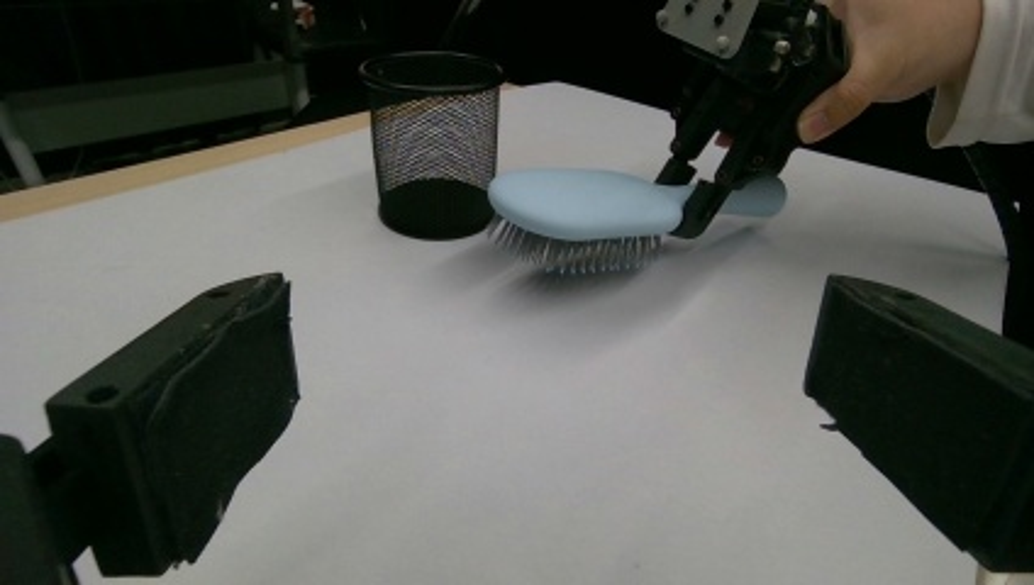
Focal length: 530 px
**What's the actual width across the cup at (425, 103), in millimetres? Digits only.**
75

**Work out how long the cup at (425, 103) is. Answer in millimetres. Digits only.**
127

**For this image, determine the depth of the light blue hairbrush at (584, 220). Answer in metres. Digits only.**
0.279

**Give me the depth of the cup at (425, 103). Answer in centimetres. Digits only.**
29.5

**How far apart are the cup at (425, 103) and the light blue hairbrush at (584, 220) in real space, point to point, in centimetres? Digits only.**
11.1

